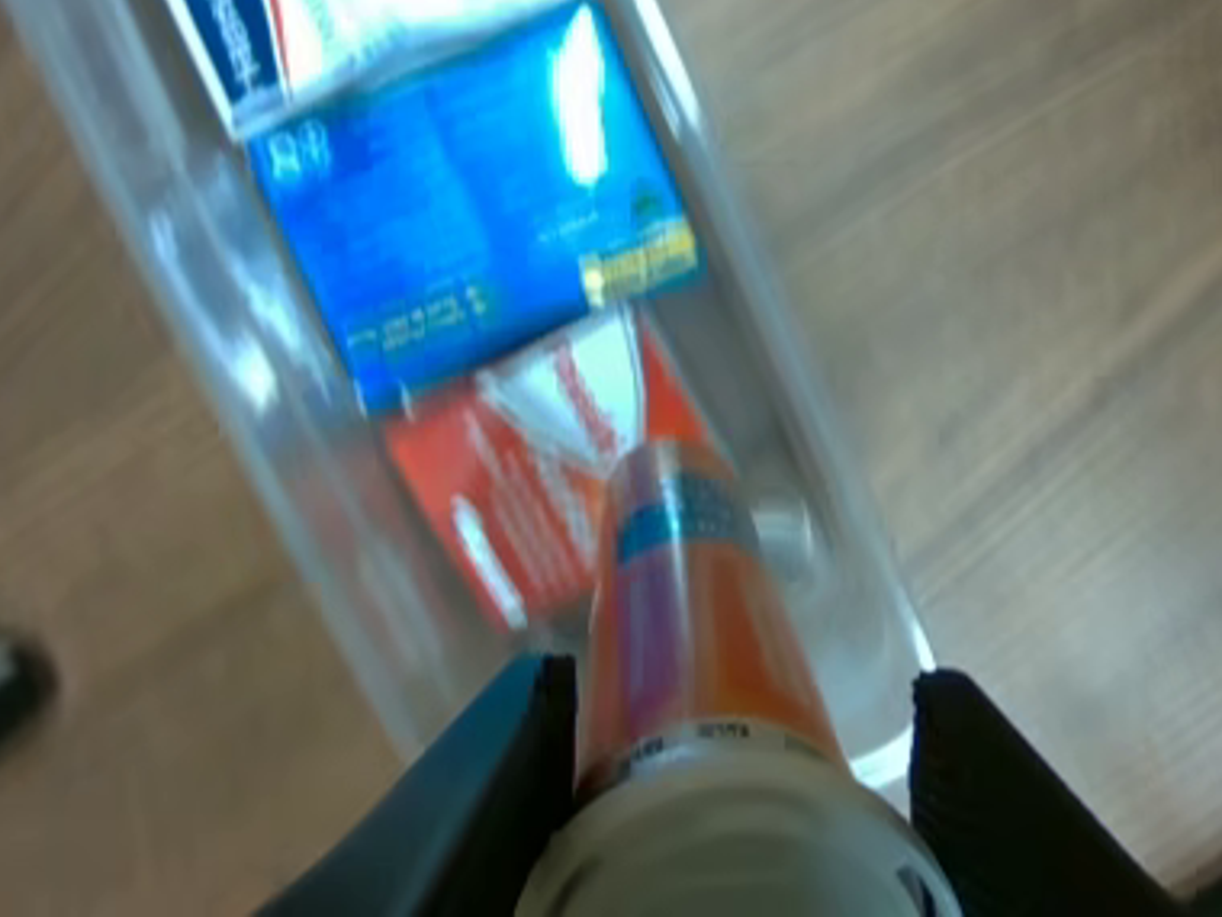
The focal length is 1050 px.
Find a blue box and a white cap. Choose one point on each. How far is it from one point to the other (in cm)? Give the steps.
Blue box: pixel (471, 194), depth ≈ 30.2 cm
White cap: pixel (744, 834), depth ≈ 7.1 cm
Difference in the image plane ≈ 10.9 cm
Depth difference = 30.2 - 7.1 = 23.1 cm
Total distance = sqrt(difference in the image plane^2 + depth difference^2) = sqrt(10.9^2 + 23.1^2) = 25.5 cm
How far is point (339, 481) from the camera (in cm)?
35.0
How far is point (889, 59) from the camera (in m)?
0.34
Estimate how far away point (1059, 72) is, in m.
0.34
